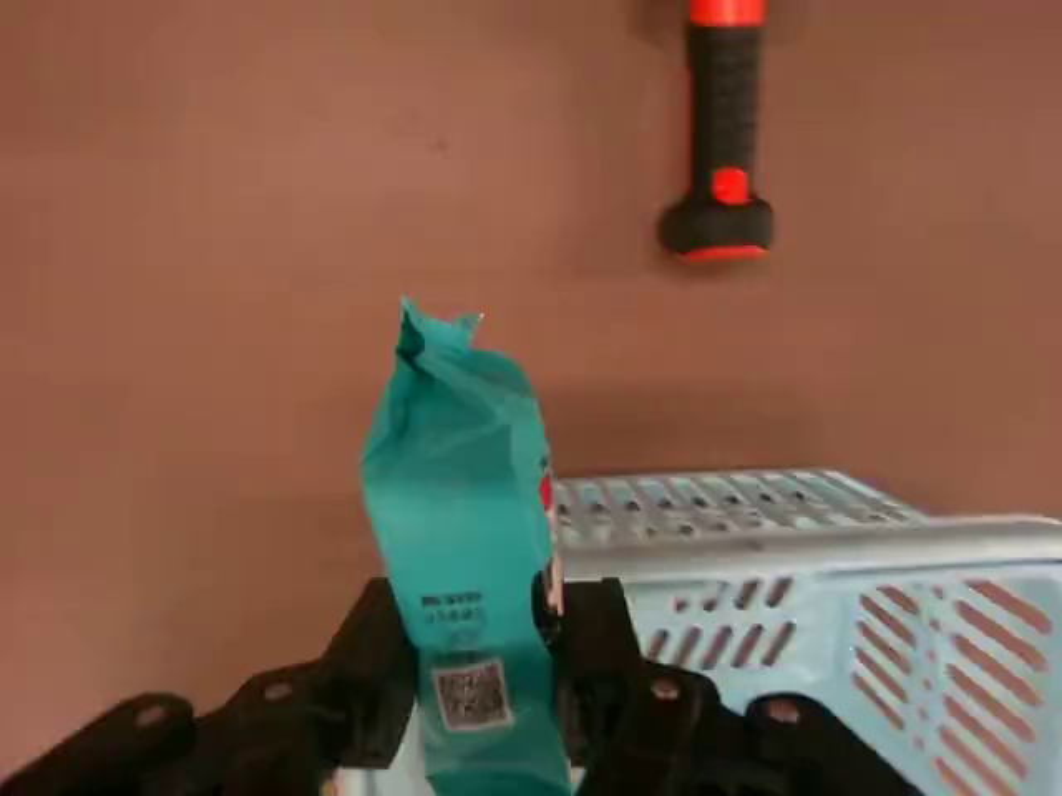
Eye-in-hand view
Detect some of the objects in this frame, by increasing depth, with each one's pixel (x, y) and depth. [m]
1. black and red tool: [720, 216]; 0.304 m
2. white plastic basket: [935, 640]; 0.348 m

